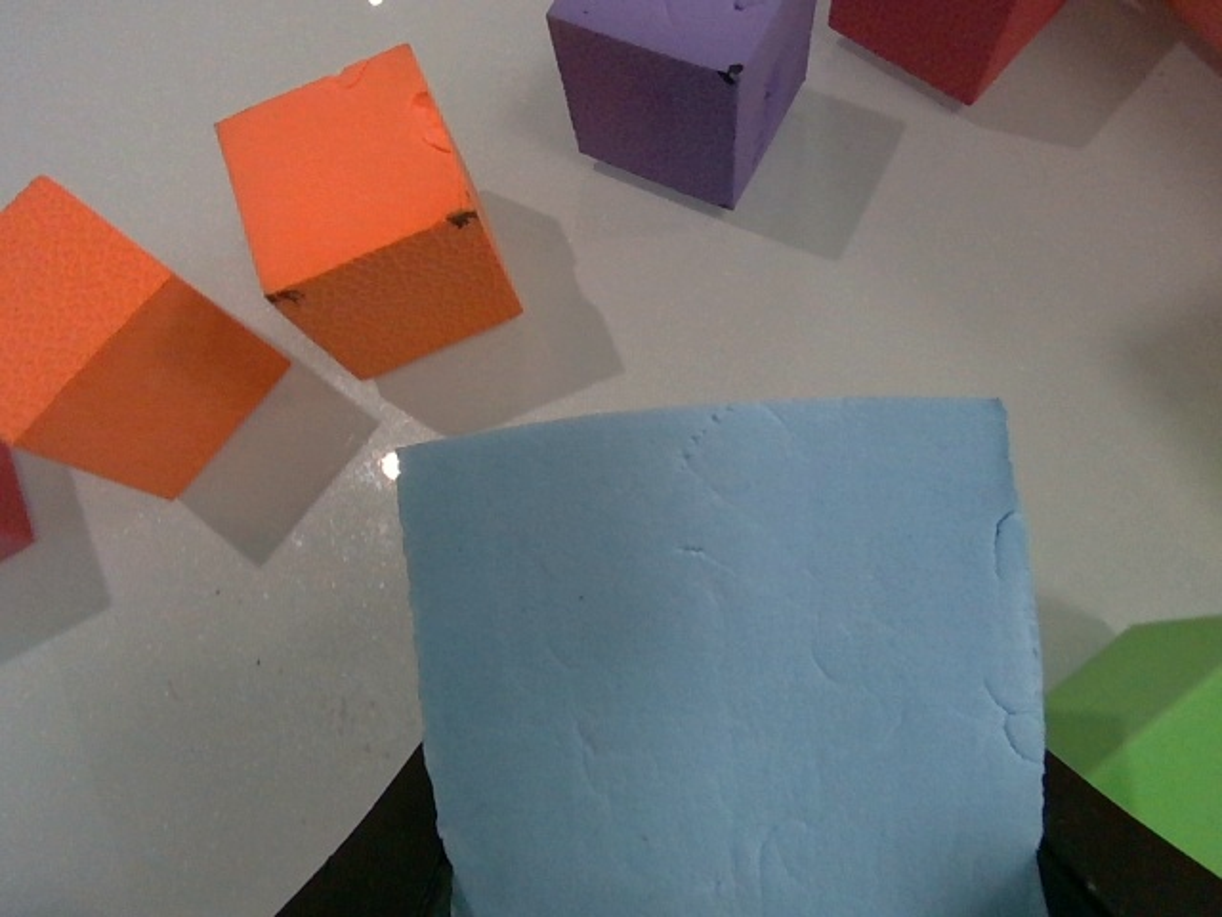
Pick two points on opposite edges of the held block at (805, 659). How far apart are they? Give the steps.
Actual size ~ 5.6 cm
Endpoints: (418, 663), (1039, 657)
Size in the image = sqrt((1039 - 418)**2 + (663 - 657)**2) = 621 px
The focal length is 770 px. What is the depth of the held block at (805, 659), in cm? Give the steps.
Depth = focal length * actual size / size in the image = 770 * 5.6 / 621 = 6.9 cm
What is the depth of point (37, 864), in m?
0.22
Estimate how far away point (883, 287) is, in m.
0.24
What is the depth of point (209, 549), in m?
0.24
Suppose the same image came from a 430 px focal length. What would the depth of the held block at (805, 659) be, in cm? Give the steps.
Depth = focal length * actual size / size in the image = 430 * 5.6 / 621 = 3.9 cm
